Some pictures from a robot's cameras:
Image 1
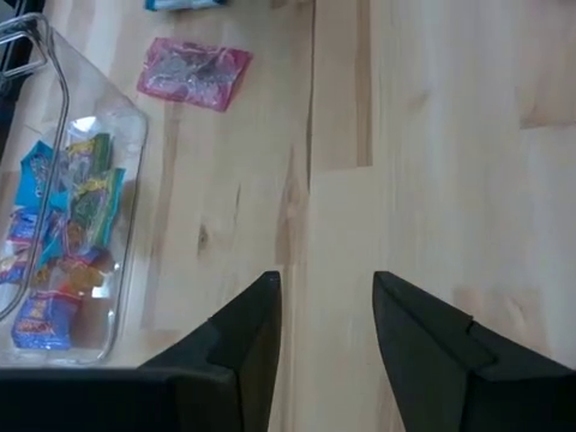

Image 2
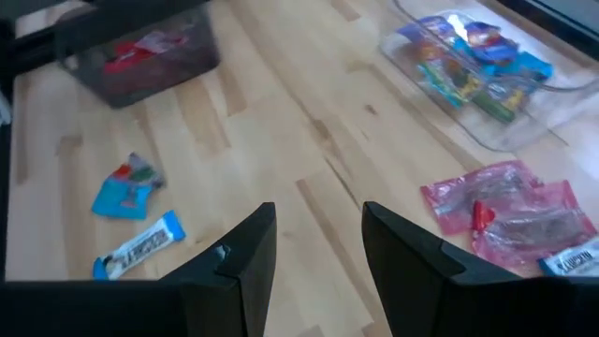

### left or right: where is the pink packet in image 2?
right

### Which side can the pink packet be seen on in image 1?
left

